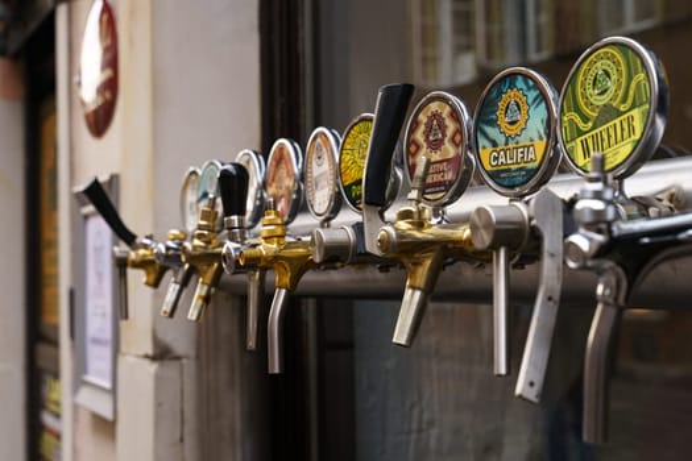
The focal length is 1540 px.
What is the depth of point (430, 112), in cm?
120.9
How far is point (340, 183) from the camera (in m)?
1.33
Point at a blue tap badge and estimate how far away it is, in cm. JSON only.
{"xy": [516, 132], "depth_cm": 110.3}
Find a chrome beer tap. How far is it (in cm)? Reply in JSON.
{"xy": [603, 207], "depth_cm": 91.7}
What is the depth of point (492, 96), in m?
1.13
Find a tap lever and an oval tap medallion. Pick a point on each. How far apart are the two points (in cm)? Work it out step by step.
Tap lever: at (546, 295), depth ≈ 95.2 cm
Oval tap medallion: at (613, 107), depth ≈ 100.1 cm
Offset in the image plane ≈ 13.1 cm
Depth offset = 100.1 − 95.2 = 4.9 cm
Distance = √(offset in the image plane² + depth offset²) = √(13.1² + 4.9²) = 14.0 cm
